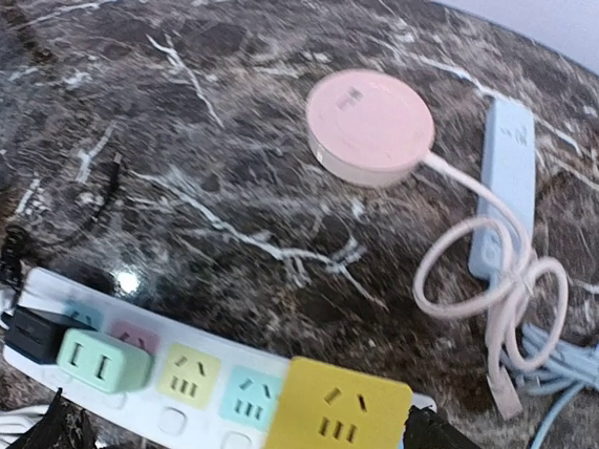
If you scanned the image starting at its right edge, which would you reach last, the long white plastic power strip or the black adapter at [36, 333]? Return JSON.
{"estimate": "the black adapter"}
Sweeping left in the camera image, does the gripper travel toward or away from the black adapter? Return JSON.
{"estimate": "toward"}
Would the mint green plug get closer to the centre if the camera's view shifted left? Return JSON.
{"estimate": "yes"}
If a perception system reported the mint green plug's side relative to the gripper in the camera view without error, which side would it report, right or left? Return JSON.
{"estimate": "left"}
